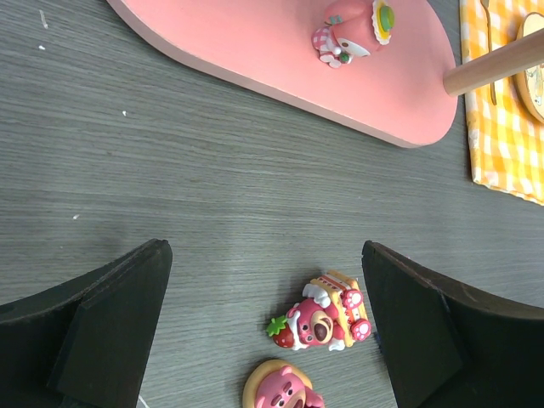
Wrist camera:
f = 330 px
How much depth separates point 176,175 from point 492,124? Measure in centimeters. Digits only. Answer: 24.7
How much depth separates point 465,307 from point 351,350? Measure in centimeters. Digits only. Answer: 23.0
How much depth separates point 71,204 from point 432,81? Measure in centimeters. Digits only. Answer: 16.5
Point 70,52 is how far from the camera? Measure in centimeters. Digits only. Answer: 20.2
